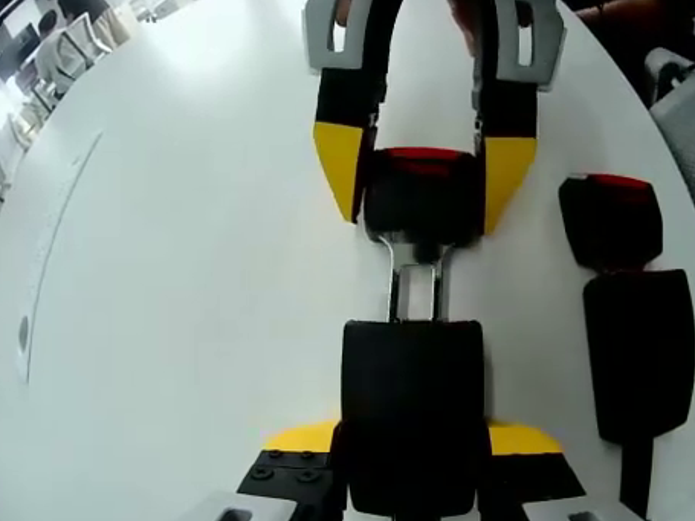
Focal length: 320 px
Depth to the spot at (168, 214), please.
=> Maybe 20.0 cm.
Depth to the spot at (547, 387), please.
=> Maybe 11.5 cm.
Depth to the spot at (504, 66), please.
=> Maybe 9.4 cm.
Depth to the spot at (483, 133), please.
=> Maybe 11.0 cm.
